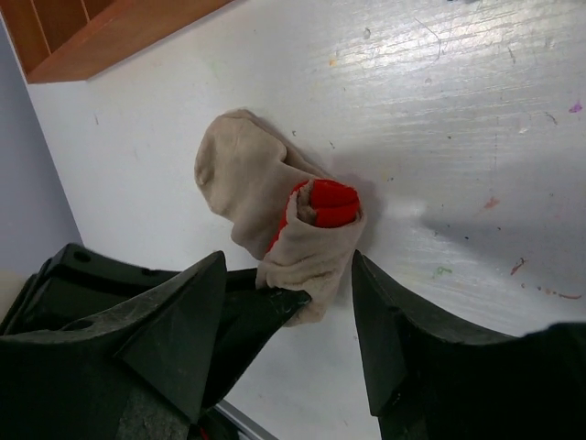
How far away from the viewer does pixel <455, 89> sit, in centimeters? 13.5 centimeters
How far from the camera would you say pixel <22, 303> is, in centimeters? 15.0 centimeters
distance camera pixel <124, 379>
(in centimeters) 6.5 centimeters
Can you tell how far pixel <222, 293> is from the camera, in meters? 0.140 meters
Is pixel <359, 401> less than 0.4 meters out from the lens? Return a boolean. true
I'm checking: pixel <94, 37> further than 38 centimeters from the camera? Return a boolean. false
